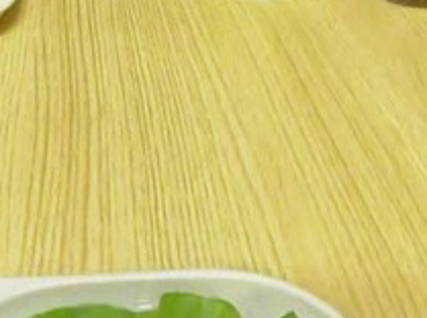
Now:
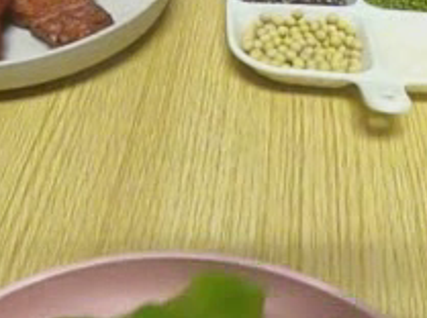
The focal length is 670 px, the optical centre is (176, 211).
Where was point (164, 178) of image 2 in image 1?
out of view
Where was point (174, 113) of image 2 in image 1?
out of view
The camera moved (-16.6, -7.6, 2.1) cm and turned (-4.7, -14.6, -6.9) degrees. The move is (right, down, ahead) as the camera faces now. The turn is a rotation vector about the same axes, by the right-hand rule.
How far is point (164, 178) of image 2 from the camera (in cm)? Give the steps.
Same point in image 1: out of view, so can't triangulate
Estimated depth ≈ 30.4 cm
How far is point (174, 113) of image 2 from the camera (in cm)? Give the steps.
Same point in image 1: out of view, so can't triangulate
Estimated depth ≈ 33.7 cm
